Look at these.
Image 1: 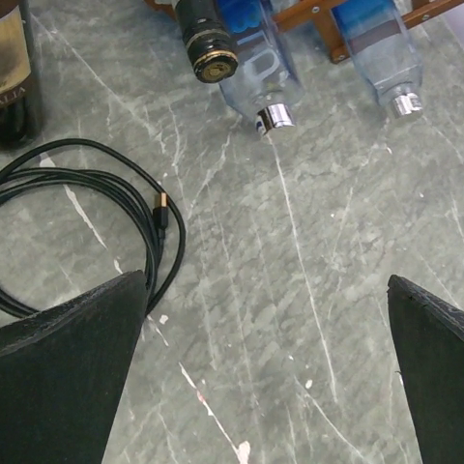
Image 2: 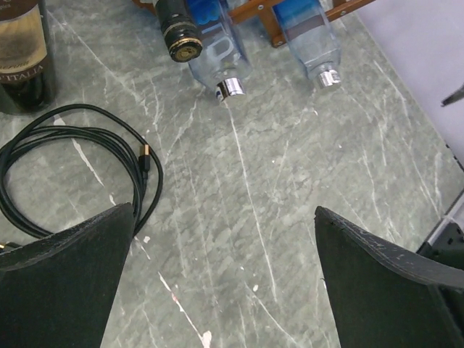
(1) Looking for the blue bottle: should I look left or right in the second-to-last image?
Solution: Right.
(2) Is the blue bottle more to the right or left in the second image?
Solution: Right.
